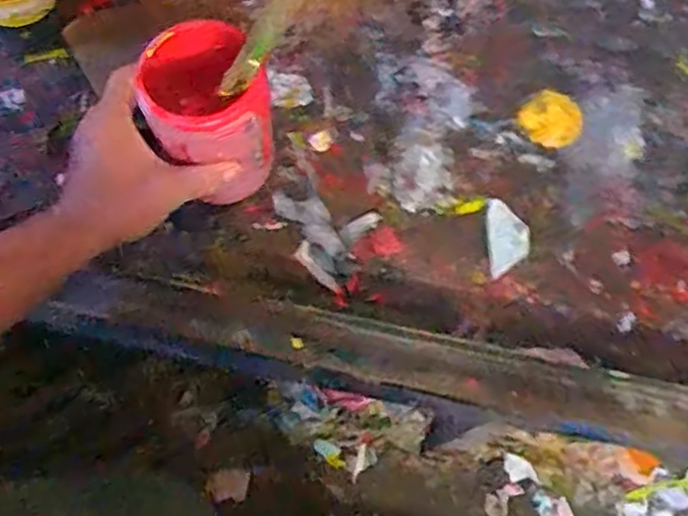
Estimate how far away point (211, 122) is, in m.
0.538
